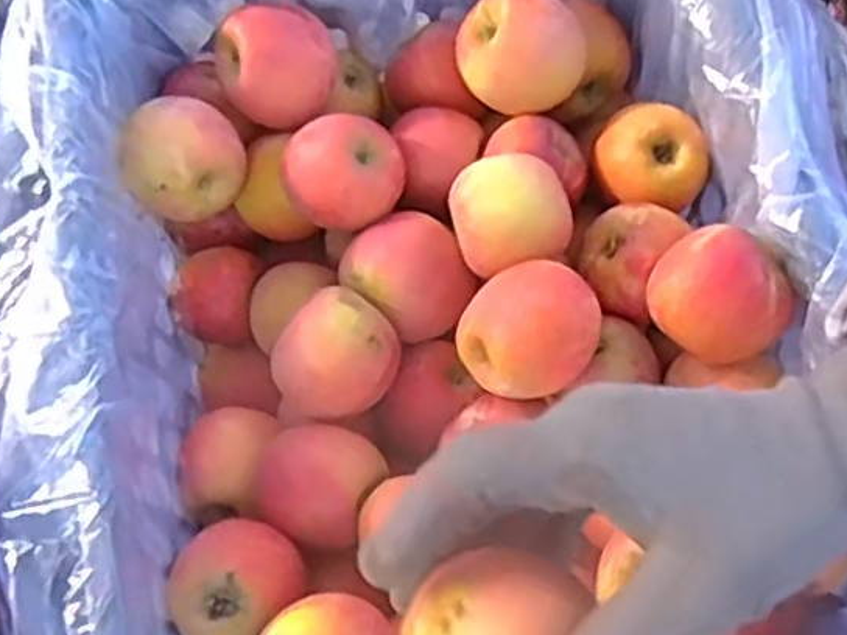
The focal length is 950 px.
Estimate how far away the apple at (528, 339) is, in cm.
45.1
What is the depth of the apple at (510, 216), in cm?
47.6
